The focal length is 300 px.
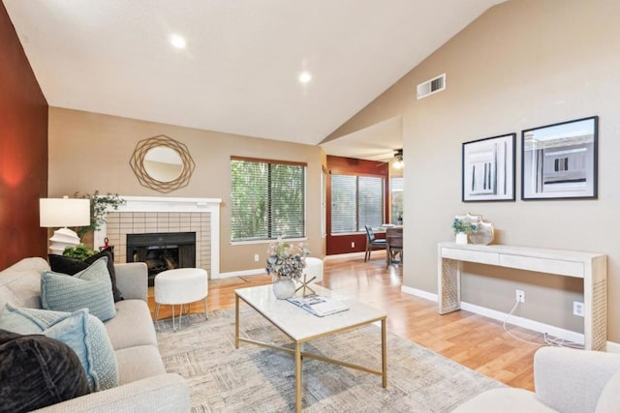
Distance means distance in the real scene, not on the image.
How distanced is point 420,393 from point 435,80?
11.1 feet

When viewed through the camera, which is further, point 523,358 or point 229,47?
point 229,47

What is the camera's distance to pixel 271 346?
2203 mm

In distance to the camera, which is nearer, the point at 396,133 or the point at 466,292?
the point at 466,292

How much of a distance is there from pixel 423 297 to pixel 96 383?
3576 mm

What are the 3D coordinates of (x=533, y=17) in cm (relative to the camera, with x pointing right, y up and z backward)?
(213, 180, -283)

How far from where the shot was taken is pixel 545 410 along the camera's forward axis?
3.62ft

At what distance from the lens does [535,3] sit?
2822 millimetres

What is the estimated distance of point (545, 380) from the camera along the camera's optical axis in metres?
1.16

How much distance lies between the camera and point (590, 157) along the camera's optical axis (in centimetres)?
246

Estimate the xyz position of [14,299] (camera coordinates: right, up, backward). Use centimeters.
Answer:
(-148, -47, -149)

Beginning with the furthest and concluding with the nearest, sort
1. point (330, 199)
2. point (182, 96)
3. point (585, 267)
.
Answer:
point (330, 199)
point (182, 96)
point (585, 267)

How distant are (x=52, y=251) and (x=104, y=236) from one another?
0.98m

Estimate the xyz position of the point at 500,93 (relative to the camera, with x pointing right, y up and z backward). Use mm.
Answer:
(1954, 1163, -3051)

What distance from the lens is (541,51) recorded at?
109 inches

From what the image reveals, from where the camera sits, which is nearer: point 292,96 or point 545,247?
point 545,247

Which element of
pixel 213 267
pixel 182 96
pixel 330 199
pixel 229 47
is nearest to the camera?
pixel 229 47

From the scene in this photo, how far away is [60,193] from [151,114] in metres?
1.56

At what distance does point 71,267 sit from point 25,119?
71.6 inches

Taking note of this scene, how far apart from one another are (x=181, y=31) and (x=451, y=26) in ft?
9.58

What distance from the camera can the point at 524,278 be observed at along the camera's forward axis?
2932mm

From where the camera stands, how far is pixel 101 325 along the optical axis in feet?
3.79

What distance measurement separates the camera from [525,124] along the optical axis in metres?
2.86
